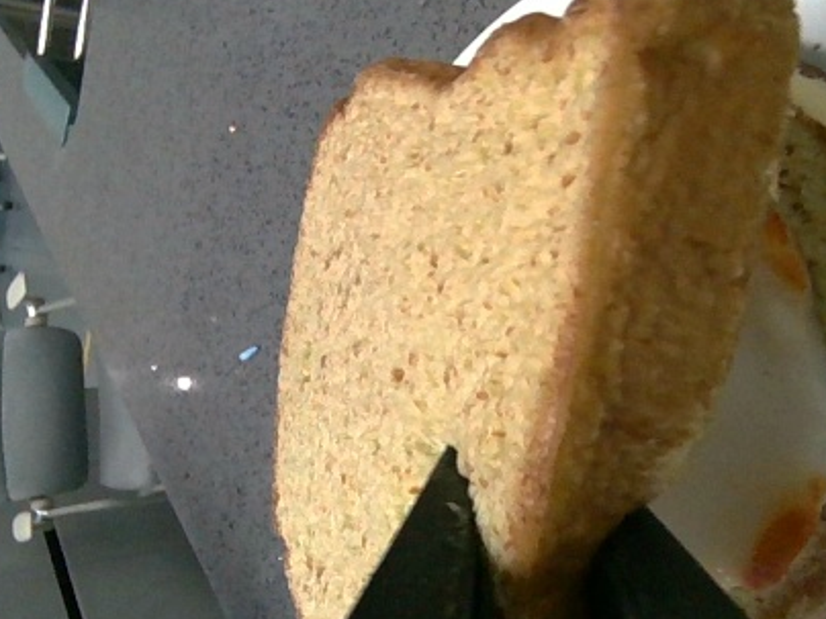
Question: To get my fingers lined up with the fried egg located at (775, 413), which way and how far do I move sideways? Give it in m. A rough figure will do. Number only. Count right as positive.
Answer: +0.04

